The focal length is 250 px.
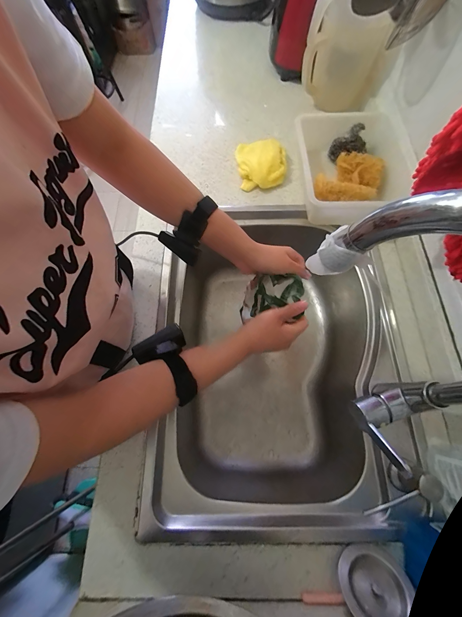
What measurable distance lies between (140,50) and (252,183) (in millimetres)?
2386

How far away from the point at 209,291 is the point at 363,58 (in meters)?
0.617

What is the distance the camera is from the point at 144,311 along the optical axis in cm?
46.5

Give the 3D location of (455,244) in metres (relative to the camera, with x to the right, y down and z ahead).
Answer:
(0.251, -0.072, 0.283)

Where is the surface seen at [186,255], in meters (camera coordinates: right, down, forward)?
(-0.070, -0.083, 0.397)

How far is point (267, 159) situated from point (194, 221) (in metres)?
0.293

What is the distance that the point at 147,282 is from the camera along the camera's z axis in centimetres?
48.8

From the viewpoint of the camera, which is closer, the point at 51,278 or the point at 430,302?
the point at 51,278

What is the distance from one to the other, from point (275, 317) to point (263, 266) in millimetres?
82

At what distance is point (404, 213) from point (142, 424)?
307 millimetres

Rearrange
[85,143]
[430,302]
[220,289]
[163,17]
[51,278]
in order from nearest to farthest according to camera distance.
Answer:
[51,278], [85,143], [430,302], [220,289], [163,17]

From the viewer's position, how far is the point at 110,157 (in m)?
0.302

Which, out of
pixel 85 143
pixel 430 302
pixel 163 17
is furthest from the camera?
pixel 163 17

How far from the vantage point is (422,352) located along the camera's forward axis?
0.431 m

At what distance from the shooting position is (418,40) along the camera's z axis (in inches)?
17.05

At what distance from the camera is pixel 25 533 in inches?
25.93

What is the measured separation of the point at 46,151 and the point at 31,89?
0.136ft

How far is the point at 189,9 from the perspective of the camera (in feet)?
2.786

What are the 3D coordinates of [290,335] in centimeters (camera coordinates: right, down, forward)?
(8.7, 4.0, 37.2)

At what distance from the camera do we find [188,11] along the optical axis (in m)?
0.849

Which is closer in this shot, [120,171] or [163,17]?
[120,171]

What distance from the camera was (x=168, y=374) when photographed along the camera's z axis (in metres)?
0.315

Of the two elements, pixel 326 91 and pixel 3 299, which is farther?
pixel 326 91
